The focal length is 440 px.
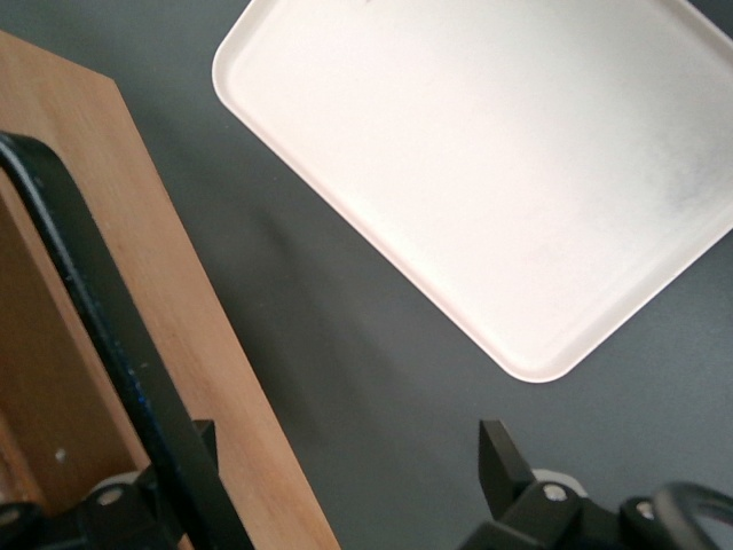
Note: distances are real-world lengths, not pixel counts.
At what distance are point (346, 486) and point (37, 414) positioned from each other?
1.100ft

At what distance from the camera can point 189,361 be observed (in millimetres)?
172

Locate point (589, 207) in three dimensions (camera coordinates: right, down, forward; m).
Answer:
(0.163, -0.051, 0.330)

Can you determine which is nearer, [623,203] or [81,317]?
[81,317]

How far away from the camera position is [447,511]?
39.2cm

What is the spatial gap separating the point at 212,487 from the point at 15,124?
0.136 metres

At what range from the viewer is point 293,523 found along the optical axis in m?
0.184

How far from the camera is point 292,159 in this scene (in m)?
0.367

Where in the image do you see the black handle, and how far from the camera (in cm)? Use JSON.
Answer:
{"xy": [109, 332], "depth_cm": 9.4}

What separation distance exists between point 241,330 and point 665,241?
355mm

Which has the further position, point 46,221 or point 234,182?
point 234,182

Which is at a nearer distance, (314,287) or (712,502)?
(712,502)

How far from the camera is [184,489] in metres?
0.101

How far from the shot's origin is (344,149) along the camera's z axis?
0.357 metres

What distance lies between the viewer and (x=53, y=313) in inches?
5.17

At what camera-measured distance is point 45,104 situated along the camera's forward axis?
0.161 m

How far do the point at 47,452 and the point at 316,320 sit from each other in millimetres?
273

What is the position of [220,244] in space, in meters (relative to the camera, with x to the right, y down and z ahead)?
(-0.135, -0.028, 0.394)
